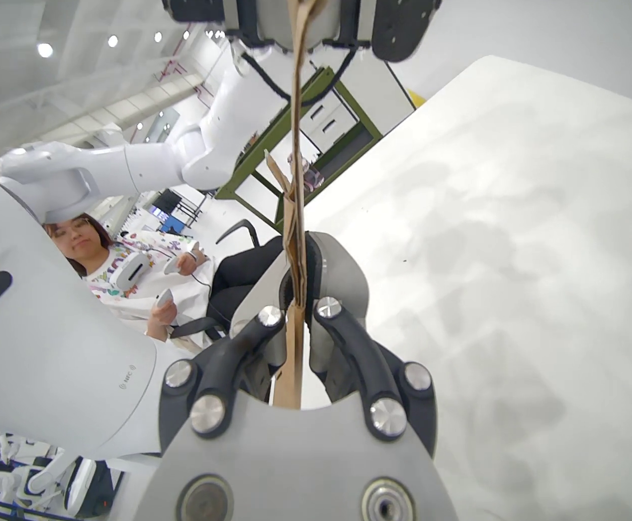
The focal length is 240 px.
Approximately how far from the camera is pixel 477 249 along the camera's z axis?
0.277 meters

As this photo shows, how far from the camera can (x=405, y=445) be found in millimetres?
55

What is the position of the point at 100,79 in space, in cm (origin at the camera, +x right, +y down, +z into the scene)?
(-418.4, -350.7, 399.2)

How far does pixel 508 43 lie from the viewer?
1090mm

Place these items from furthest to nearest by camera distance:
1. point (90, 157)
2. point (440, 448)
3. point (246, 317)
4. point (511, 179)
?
point (90, 157)
point (511, 179)
point (440, 448)
point (246, 317)

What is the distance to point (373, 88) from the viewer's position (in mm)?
1166

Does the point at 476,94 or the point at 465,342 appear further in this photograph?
the point at 476,94

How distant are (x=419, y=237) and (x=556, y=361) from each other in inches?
8.14

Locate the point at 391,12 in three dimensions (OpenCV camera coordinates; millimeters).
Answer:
(42, -136, 116)

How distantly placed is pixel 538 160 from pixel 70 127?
249.63 inches

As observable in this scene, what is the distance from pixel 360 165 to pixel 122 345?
0.615 m

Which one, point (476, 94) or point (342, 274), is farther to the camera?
point (476, 94)

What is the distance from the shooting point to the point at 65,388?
305 millimetres

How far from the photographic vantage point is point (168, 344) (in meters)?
0.512

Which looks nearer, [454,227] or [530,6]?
[454,227]

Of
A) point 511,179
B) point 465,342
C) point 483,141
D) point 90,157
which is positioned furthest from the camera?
point 90,157

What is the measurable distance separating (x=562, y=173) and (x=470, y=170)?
0.366ft

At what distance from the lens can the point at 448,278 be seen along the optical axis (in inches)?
11.33

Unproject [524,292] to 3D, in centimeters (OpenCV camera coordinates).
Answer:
(19.9, 3.0, 22.3)

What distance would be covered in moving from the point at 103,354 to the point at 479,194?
23.72 inches

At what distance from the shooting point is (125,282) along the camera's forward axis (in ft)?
2.618

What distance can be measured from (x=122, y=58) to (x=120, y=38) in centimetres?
47.5

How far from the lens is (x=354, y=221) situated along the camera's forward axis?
487 mm
